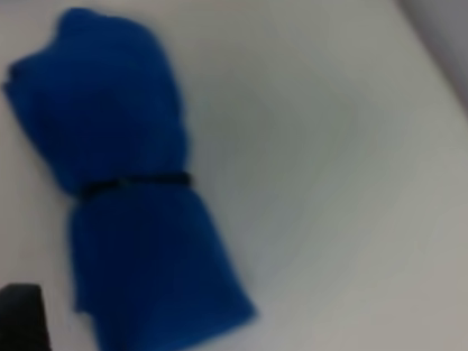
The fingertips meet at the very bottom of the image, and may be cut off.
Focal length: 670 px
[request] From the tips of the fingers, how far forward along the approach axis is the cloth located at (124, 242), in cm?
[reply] In the gripper's forward direction, the gap from the tips to the cloth located at (124, 242) measures 14.8 cm.
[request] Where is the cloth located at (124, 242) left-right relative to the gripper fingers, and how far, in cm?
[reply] Measured left/right from the fingertips, the cloth located at (124, 242) sits 7.0 cm to the left.
